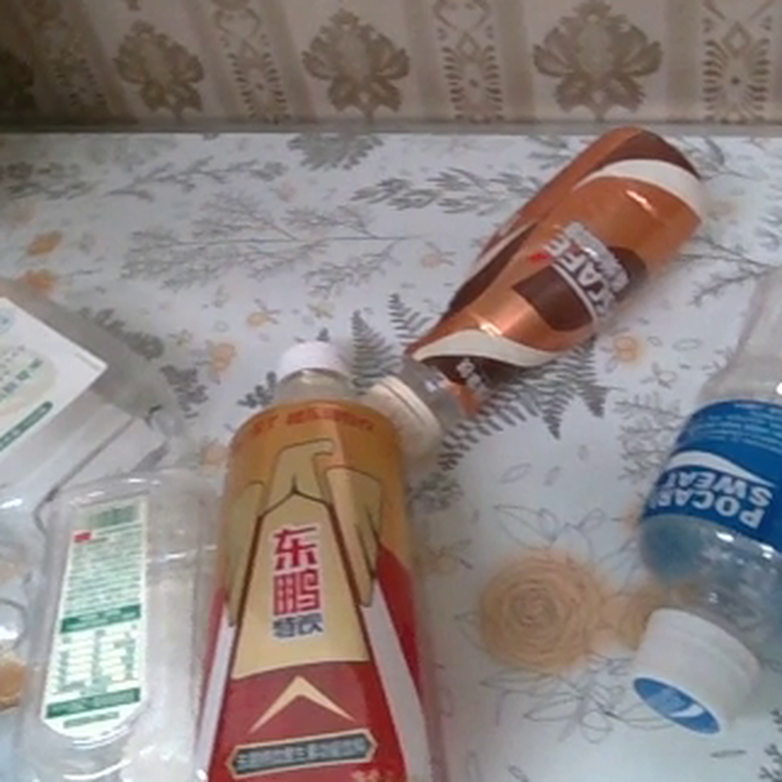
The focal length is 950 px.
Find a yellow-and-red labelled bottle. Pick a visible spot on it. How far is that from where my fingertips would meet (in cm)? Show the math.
Where the fingertips would meet: pixel (362, 657), depth ≈ 9.3 cm
Yellow-and-red labelled bottle: pixel (320, 756), depth ≈ 23.8 cm
Ahead = object depth - fingertip depth = 23.8 - 9.3 = 14.5 cm
Right of the fingertips ≈ -0.9 cm
Down from the fingertips ≈ 8.1 cm
Distance = sqrt(ahead^2 + right^2 + down^2) = sqrt(14.5^2 + (-0.9)^2 + 8.1^2) = 16.6 cm
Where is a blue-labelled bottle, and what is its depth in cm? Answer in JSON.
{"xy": [766, 509], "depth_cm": 25.9}
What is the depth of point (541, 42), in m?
0.514
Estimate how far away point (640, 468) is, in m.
0.351
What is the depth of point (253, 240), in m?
0.503
